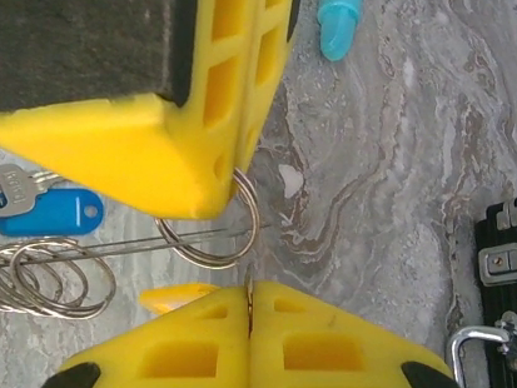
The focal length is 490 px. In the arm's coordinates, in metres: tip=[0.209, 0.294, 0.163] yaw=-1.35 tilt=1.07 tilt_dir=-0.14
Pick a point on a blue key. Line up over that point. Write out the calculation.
Blue key: at (43, 209)
Spot straight below the gripper: (62, 361)
Gap right in the picture: about -0.020 m
Gap up in the picture: about 0.060 m
Picture right, in the arm's axes = (cos(yaw), sin(yaw)) = (cos(-1.35), sin(-1.35)) = (0.219, -0.976)
Picture up, in the arm's axes = (-sin(yaw), cos(yaw)) = (0.976, 0.219)
Move = gap right * picture right + gap up * picture up = -0.020 * (0.219, -0.976) + 0.060 * (0.976, 0.219) = (0.054, 0.033) m
Goal = tip + move = (0.209, 0.294) + (0.054, 0.033) = (0.263, 0.327) m
Length of the move = sqrt(0.054^2 + 0.033^2) = 0.063 m
Lined up before moving (within 0.02 m)? 0.063 >= 0.02, so no
